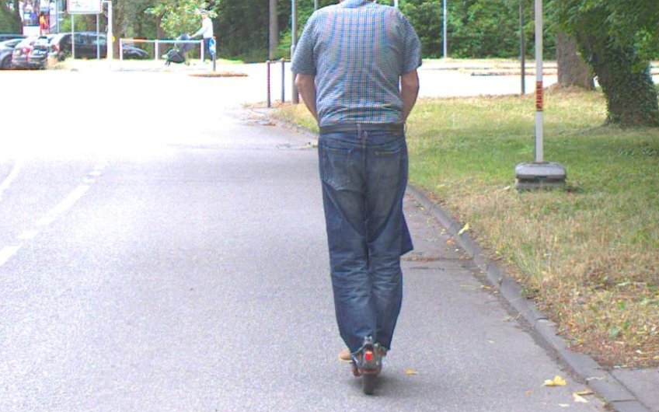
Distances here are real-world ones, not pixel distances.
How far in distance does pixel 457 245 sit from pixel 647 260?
4481 mm

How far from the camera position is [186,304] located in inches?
612

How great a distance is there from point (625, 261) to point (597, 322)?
1979 mm

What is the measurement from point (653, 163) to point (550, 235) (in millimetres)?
9345

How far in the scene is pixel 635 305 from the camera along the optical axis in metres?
14.8

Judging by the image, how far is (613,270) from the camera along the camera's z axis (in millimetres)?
15776

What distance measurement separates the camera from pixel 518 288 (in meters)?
16.6

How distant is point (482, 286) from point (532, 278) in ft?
2.48

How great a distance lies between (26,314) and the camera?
14.9m

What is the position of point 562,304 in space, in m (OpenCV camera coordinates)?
(1.29, 0.54, 14.89)

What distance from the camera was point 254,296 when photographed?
16110 mm

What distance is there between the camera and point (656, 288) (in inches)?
597

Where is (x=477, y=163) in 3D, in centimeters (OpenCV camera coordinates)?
(159, -45, 2872)

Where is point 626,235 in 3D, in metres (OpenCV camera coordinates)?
(1.95, 0.19, 17.60)

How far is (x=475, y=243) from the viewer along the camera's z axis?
20.4 meters

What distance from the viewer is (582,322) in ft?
47.1
